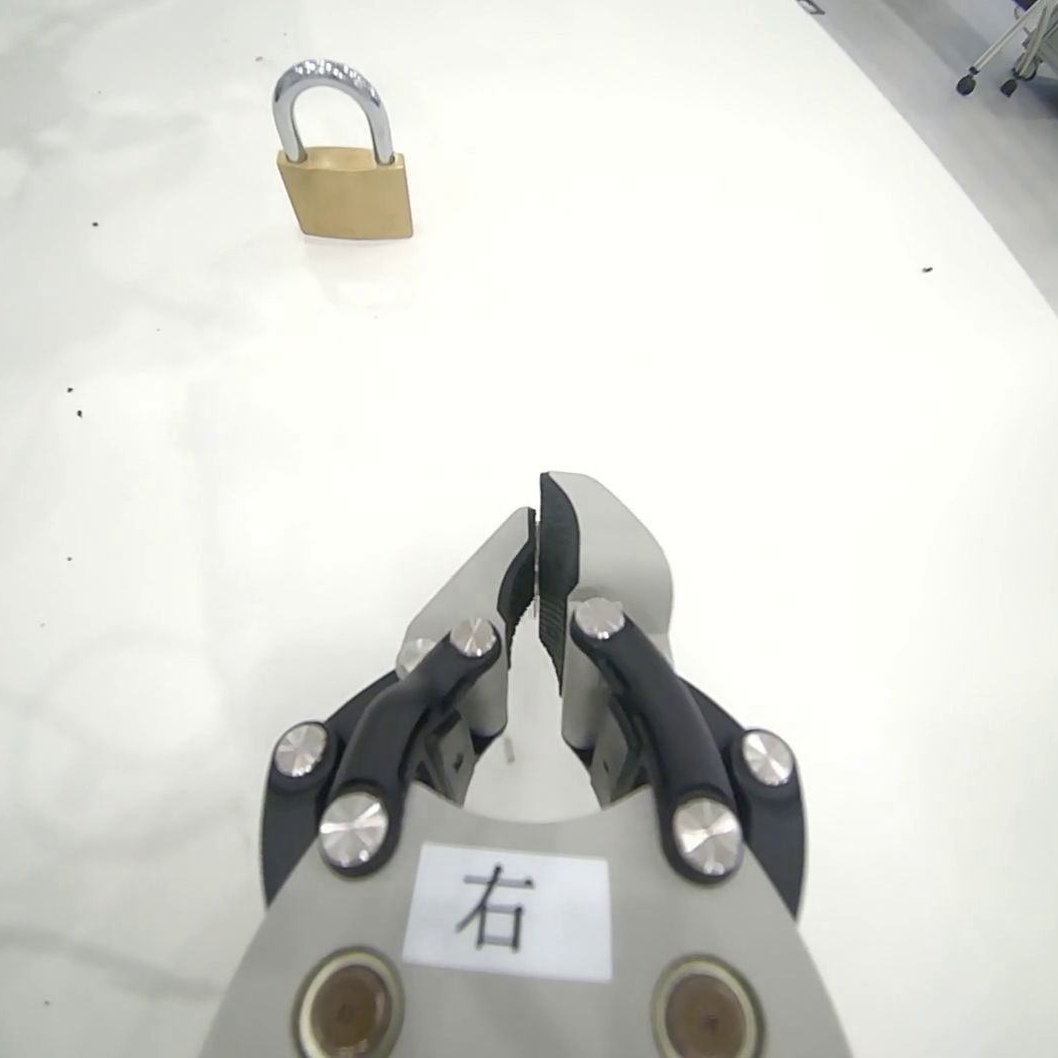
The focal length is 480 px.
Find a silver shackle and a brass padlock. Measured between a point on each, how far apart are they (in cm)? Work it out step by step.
Silver shackle: at (305, 75), depth ≈ 13.9 cm
Brass padlock: at (345, 192), depth ≈ 17.5 cm
Gap in the image plane ≈ 1.6 cm
Depth gap = 17.5 - 13.9 = 3.6 cm
Straight-line distance = sqrt(gap in the image plane^2 + depth gap^2) = sqrt(1.6^2 + 3.6^2) = 3.9 cm
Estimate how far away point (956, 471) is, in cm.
19.1
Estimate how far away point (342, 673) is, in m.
0.146
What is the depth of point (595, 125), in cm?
22.9
